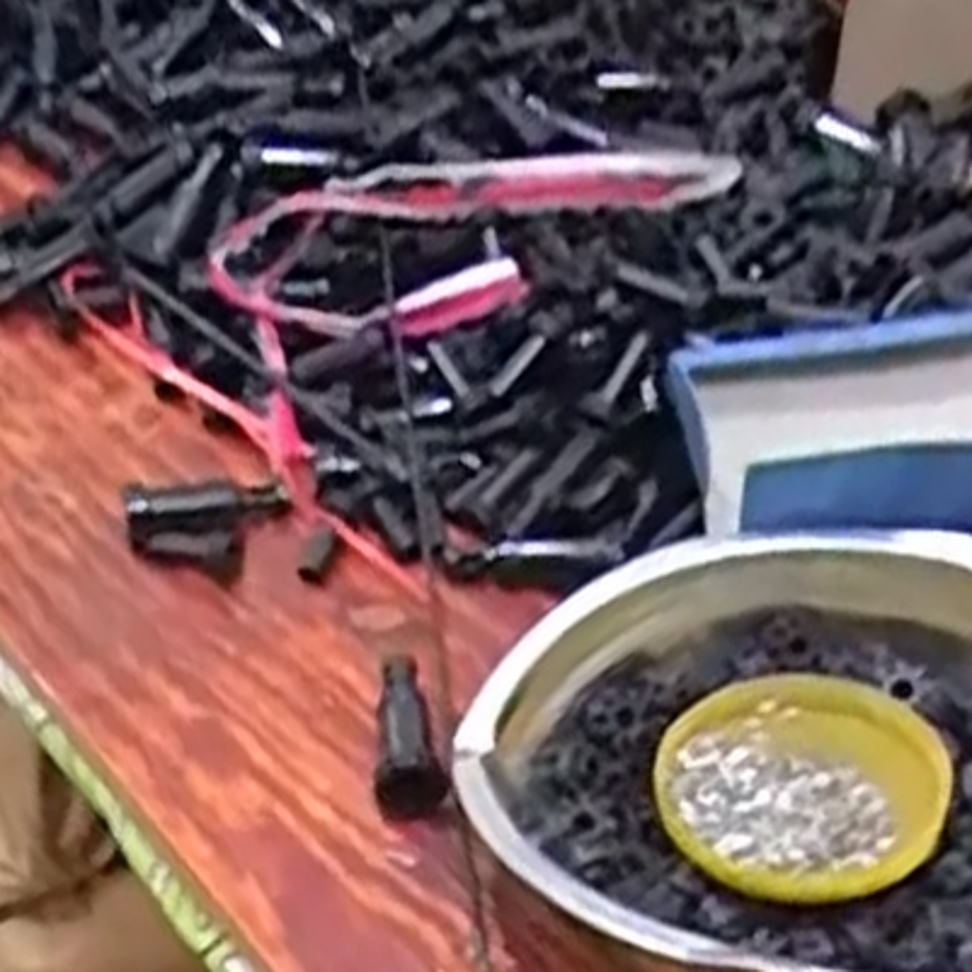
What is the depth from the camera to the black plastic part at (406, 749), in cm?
60.5
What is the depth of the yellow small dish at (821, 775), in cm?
55.2
